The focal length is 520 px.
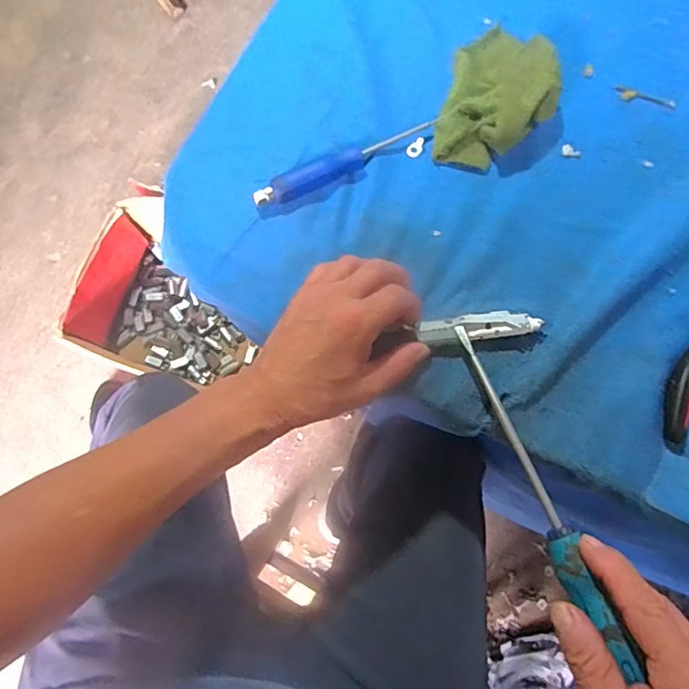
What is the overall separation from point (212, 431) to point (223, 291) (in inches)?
5.04

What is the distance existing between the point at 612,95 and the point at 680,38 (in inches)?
3.27

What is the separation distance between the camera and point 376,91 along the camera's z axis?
426 millimetres

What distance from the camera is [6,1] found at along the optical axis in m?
1.199

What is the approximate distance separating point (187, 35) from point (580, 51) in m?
1.049

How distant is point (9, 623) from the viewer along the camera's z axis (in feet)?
0.875

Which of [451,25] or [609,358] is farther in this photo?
[451,25]

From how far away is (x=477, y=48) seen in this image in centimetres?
43.6

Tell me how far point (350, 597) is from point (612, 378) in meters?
0.290

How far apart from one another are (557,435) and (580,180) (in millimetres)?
203

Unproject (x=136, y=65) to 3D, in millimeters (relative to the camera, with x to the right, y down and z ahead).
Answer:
(-478, -641, 1187)

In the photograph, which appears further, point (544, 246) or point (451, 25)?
point (451, 25)

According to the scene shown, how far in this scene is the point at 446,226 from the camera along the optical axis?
1.320 ft

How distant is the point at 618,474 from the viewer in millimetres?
357

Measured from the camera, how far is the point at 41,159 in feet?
3.676

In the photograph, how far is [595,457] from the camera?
0.361 metres

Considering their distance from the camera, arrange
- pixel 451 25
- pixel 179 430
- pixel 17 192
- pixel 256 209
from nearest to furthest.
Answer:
1. pixel 179 430
2. pixel 256 209
3. pixel 451 25
4. pixel 17 192

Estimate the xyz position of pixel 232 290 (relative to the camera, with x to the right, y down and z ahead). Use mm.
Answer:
(-87, -42, 400)

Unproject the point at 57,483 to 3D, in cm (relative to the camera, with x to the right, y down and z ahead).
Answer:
(-16.3, 7.9, 29.3)

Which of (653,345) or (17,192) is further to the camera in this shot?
(17,192)

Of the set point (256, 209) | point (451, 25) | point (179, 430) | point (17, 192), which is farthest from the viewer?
point (17, 192)

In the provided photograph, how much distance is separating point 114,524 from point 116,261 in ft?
2.435

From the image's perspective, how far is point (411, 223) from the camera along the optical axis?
1.326 feet
